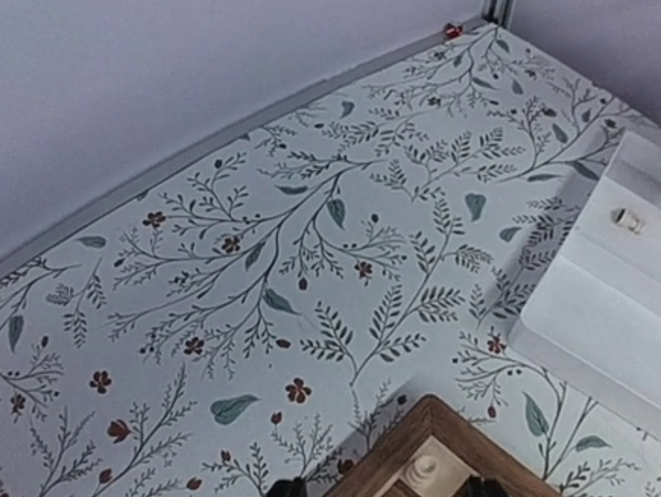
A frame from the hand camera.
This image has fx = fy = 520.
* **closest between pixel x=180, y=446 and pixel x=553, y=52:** Pixel x=180, y=446
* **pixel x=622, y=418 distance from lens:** 31.2 centimetres
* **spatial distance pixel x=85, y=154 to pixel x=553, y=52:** 59.3 centimetres
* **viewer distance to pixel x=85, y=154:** 42.1 centimetres
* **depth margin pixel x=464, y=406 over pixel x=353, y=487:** 5.2 centimetres
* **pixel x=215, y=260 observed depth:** 39.7 centimetres
